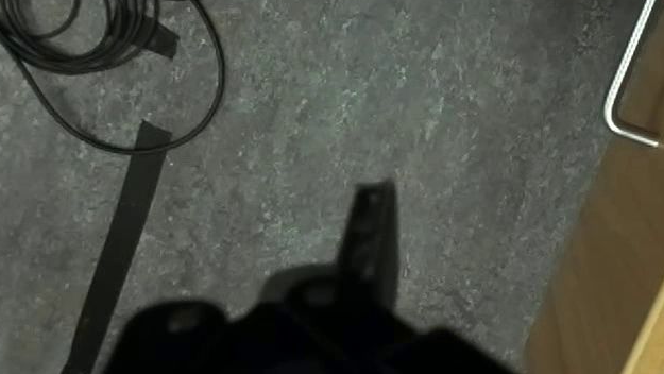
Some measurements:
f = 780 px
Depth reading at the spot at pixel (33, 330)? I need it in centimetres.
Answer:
Approximately 140 centimetres
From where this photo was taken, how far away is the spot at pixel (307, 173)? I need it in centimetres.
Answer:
Approximately 122 centimetres
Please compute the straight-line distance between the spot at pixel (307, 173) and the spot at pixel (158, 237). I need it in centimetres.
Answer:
Approximately 27 centimetres
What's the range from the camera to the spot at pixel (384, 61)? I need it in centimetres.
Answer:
Approximately 113 centimetres
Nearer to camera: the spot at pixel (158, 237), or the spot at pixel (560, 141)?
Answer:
The spot at pixel (560, 141)
